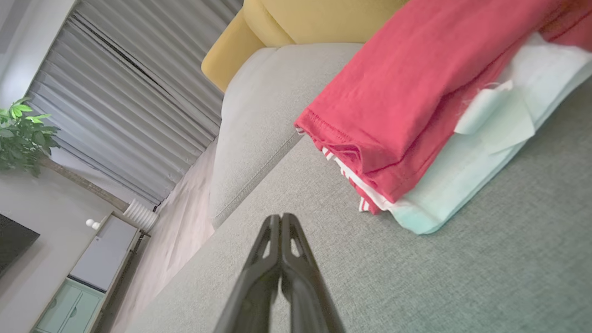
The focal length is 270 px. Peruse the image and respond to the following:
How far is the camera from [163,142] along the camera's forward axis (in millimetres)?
3648

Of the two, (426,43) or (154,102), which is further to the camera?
(154,102)

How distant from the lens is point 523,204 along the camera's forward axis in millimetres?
139

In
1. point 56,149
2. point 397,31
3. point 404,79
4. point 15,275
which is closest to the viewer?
point 404,79

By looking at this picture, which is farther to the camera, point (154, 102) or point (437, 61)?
point (154, 102)

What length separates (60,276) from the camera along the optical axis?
212.7cm

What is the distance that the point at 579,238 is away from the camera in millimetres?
115

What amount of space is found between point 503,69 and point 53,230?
134.60 inches

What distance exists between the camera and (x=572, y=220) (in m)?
0.12

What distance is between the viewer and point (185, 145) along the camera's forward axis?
12.190ft

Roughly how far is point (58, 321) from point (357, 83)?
2.46 m

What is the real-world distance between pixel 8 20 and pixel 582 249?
4181 mm

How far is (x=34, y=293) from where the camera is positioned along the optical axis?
1874 millimetres

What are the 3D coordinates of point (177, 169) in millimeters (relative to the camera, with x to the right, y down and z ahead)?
(-1686, 41, 3810)

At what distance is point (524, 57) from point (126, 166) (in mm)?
4282

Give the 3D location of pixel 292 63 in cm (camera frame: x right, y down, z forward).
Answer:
(-1.3, -31.7, 89.0)

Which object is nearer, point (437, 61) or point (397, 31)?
point (437, 61)

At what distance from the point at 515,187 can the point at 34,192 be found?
373.2 cm

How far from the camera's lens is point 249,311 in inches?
2.36

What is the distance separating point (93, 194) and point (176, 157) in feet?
3.64

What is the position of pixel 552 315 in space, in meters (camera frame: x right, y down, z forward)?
(0.104, 0.059, 0.105)

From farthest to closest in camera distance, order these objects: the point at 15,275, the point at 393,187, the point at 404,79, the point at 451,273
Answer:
the point at 15,275, the point at 404,79, the point at 393,187, the point at 451,273

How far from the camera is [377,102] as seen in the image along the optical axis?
200 mm
